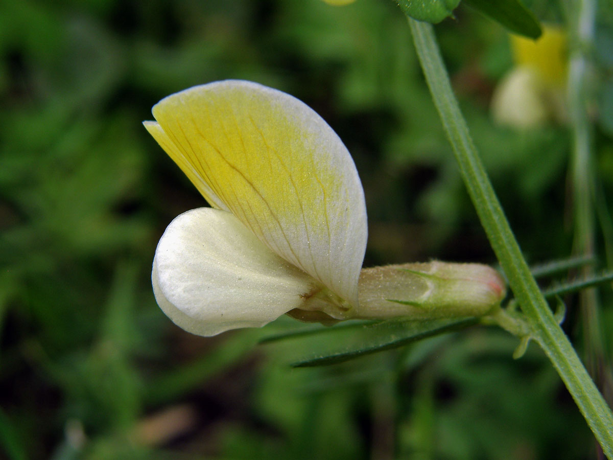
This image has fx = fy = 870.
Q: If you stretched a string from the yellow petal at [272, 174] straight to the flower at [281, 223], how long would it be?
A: 0.004 m
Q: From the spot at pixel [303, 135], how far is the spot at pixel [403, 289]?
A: They're about 0.015 m apart.
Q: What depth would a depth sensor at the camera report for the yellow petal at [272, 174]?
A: About 0.058 m.
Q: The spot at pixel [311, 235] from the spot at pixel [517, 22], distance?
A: Best guess: 0.022 m.
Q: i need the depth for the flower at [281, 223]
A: Roughly 0.060 m.
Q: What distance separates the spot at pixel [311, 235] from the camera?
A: Roughly 0.059 m.
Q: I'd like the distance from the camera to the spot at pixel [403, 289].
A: 0.063 m or so.
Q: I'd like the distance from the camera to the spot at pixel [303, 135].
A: Its depth is about 0.056 m.
